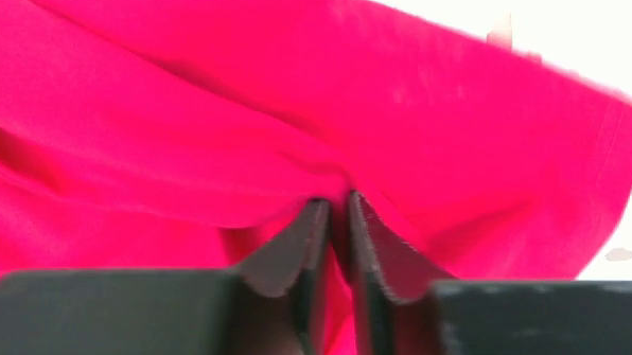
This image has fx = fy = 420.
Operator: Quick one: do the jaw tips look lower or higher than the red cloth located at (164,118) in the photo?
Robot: In the photo, the jaw tips appear lower than the red cloth located at (164,118).
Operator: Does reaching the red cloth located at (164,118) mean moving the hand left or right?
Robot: I'm going with left.
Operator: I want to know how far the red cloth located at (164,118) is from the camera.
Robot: Estimated at 15.4 centimetres.
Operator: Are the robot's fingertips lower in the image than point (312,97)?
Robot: Yes.
